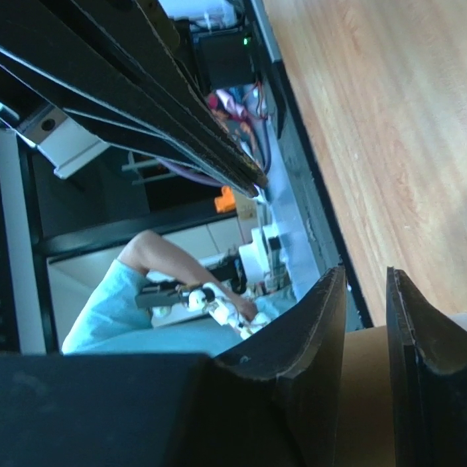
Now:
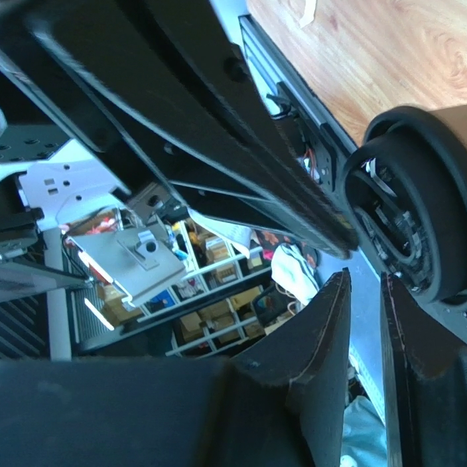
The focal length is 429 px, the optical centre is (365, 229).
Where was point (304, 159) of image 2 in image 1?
[253, 88]
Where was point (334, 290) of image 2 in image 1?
on the gripper
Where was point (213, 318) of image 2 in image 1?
hidden
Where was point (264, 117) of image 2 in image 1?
moved
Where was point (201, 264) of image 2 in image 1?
hidden
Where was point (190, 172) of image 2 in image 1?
moved
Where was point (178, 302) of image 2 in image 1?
hidden
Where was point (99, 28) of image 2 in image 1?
out of view
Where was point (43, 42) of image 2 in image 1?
out of view
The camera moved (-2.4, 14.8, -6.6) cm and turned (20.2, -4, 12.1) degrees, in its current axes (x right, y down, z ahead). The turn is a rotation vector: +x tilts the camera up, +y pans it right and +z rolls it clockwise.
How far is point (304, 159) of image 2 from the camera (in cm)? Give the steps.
In image 1: (253, 88)
Lens distortion: small
Without the rotation = (253, 88) rotated by (-20.2, 4, -12.1) degrees = (278, 266)
Parallax in y = 266 - 159 = 107 px
Pixels from centre = 266 - 229 = 37 px
Depth = (focal length · move down - pixels from centre · move ahead) / parallax = (429 · 14.8 - 37 · (-6.6)) / 107 = (6349.2 - (-244.2)) / 107 = 6593.4 / 107 = 61.6 cm
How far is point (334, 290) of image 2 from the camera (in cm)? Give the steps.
In image 1: it moves with the camera, so can't triangulate
Estimated depth ≈ 11.8 cm
